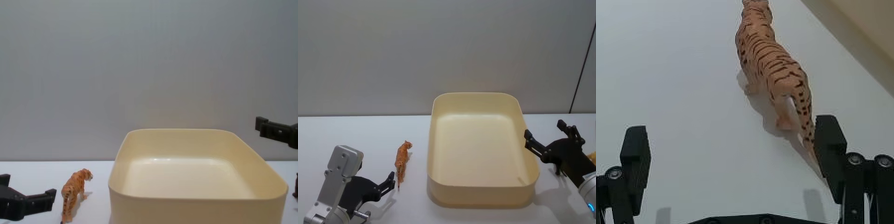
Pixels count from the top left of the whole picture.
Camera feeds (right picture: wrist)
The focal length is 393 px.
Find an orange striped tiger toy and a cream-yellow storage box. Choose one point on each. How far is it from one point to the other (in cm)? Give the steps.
Orange striped tiger toy: pixel (771, 71), depth: about 21.8 cm
Cream-yellow storage box: pixel (870, 0), depth: about 24.3 cm
Gap in the image plane: about 7.9 cm
Depth gap = 24.3 - 21.8 = 2.5 cm
Distance = sqrt(gap in the image plane^2 + depth gap^2) = sqrt(7.9^2 + 2.5^2) = 8.3 cm
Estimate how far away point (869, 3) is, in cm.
24.7
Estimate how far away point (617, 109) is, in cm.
28.5
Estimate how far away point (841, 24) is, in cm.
30.5
